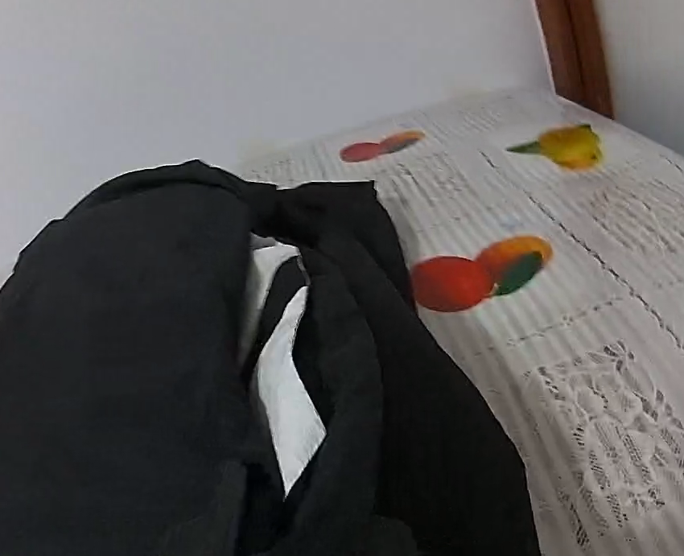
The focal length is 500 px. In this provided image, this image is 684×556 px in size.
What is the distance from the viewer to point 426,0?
0.474 metres

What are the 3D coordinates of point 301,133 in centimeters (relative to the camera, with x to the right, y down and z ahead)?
(-4.2, -16.2, 53.8)

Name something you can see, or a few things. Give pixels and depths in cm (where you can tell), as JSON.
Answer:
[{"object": "patterned cover", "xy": [678, 368], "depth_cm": 17.2}, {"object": "garment", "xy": [83, 384]}]

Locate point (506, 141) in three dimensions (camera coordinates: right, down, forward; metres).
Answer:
(0.140, -0.118, 0.396)

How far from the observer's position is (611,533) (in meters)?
0.130

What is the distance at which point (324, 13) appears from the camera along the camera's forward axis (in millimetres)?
471

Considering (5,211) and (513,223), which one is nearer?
(513,223)

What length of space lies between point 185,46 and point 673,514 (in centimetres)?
54.4

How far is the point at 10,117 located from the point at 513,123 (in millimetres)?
541

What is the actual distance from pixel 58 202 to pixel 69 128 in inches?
3.80

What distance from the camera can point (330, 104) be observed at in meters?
0.523

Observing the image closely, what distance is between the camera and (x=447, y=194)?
35.1 centimetres

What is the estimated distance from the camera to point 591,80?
0.478m

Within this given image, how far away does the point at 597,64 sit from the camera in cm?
46.1

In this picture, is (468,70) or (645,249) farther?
(468,70)

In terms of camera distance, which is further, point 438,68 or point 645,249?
point 438,68

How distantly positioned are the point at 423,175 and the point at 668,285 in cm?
21.7

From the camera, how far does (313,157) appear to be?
496 mm
